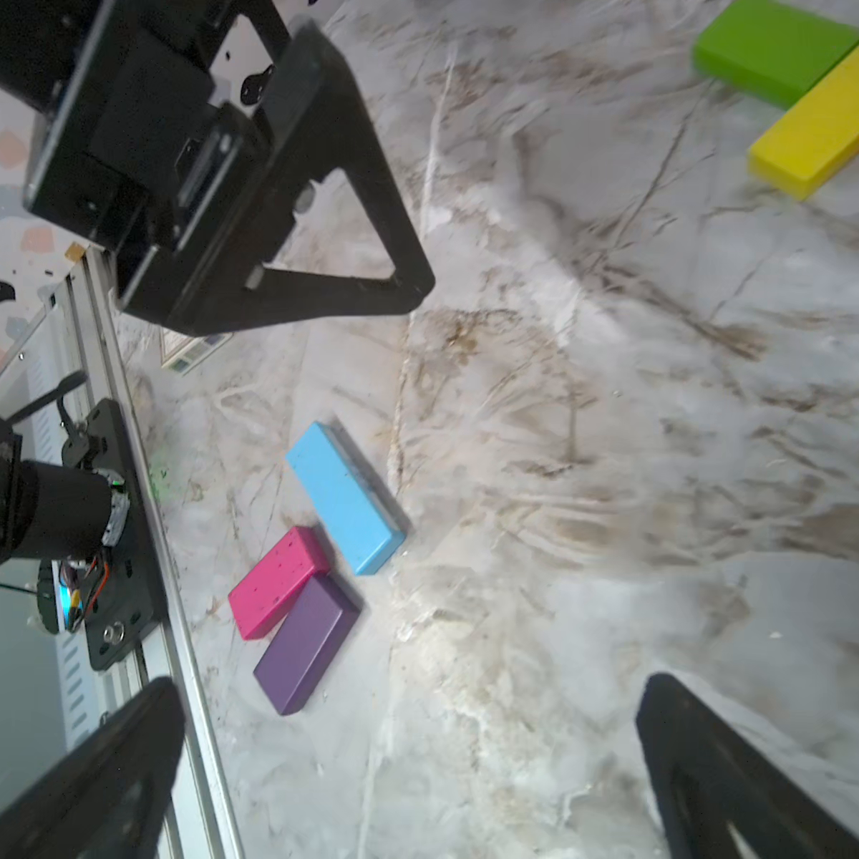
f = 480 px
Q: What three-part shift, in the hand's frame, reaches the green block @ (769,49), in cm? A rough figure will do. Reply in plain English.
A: The move is 16 centimeters right, 13 centimeters up and 20 centimeters forward.
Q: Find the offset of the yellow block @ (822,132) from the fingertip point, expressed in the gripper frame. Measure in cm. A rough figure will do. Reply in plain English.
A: To get to the yellow block @ (822,132): 16 centimeters right, 10 centimeters up and 16 centimeters forward.
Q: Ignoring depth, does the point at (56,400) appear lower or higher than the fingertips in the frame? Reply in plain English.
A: The point at (56,400) is higher in the frame.
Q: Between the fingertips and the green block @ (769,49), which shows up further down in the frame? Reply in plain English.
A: The fingertips are further down in the frame.
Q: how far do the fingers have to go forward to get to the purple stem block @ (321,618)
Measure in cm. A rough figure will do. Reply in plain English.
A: 12 centimeters from the fingertips.
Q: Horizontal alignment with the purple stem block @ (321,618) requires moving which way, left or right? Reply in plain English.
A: Pretty sure it's left.
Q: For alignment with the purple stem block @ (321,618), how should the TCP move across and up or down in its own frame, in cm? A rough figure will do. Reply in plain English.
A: To line the gripper up with the purple stem block @ (321,618) in its own frame, it should move 5 centimeters left and 10 centimeters down.
